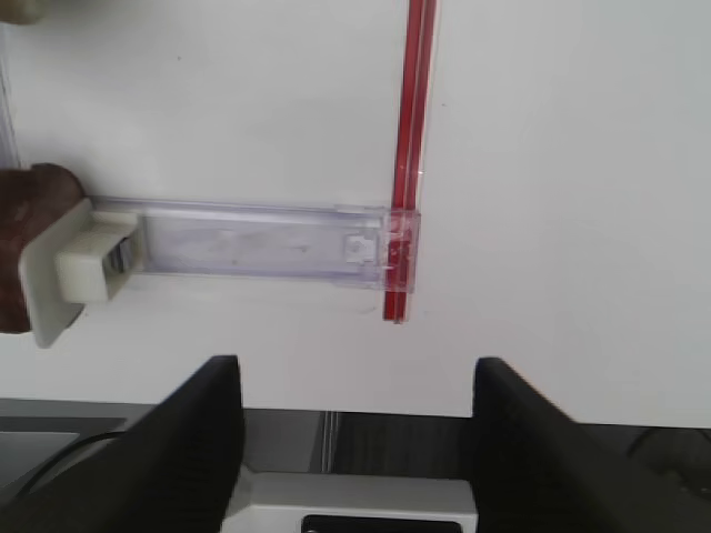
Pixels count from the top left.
### Estimate depth: the point at (2,475). Report lengths in cm. Reply in plain English.
The depth is 47.9cm.

### What distance is the point at (506,335) from the camera at in cm? Reply in plain English.
Roughly 26.1cm.

### How far off is the point at (593,272) from whoever took this picture in cm? Reply in plain English.
Looks like 24.7cm.

### Report the depth value at the point at (508,21). Report lengths in cm. Reply in plain English.
It's 20.3cm away.

### Could you tell me how far apart the point at (2,475) and the point at (508,21) really are in cm? Reply in plain English.
About 54.0cm, straight-line.

### I wonder if the point at (419,351) is further away from the camera than the point at (189,81).
Yes

### How far does the camera sit from the point at (190,140) in cm? Reply in plain English.
21.9cm, roughly.

